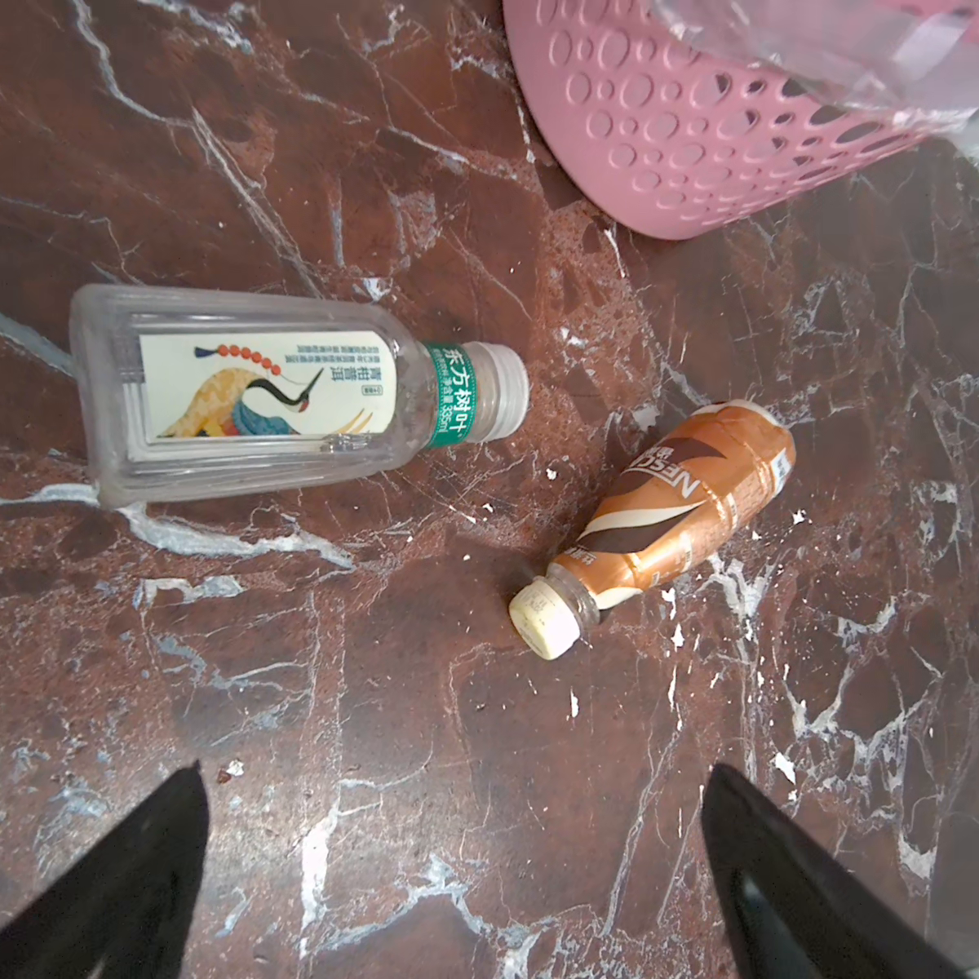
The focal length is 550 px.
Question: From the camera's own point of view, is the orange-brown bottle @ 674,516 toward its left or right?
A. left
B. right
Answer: B

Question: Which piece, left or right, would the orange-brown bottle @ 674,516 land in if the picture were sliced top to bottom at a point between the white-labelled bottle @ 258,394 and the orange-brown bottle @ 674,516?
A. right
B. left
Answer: A

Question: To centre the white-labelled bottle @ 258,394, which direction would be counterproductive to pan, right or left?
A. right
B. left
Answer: A

